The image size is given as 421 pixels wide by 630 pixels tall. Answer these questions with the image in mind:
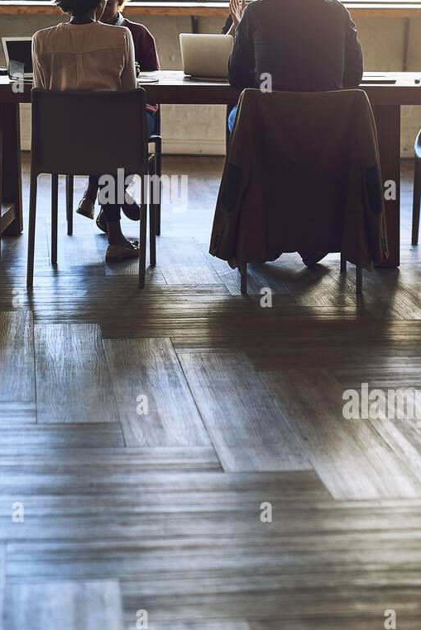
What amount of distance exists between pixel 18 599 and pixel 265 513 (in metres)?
0.60

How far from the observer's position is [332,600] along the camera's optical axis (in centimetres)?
201

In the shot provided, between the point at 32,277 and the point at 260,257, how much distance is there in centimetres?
87

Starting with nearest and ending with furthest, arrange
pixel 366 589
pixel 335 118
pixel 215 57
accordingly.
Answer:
pixel 366 589 < pixel 335 118 < pixel 215 57

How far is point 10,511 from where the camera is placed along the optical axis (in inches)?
90.2

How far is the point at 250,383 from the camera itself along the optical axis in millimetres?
3123

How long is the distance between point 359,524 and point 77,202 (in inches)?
157

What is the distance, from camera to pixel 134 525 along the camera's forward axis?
2256 millimetres

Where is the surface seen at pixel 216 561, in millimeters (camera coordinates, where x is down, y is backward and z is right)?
(467, -2128, 10)

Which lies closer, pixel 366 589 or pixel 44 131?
pixel 366 589

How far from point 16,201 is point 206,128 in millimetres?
2917

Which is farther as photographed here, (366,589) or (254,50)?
(254,50)

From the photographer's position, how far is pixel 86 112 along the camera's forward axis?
3961 millimetres

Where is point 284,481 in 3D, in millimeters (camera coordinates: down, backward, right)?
(371, -2489, 163)

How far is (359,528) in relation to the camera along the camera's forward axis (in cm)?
229

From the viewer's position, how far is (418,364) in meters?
3.32

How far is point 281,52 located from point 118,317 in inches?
46.2

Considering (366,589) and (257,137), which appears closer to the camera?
(366,589)

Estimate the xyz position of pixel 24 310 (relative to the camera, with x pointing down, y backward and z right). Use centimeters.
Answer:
(-2, -381, -65)

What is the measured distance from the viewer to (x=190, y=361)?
3305 millimetres

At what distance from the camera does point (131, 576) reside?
2.05 metres

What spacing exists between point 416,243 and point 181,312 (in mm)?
1543

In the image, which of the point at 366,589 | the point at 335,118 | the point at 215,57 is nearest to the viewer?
the point at 366,589
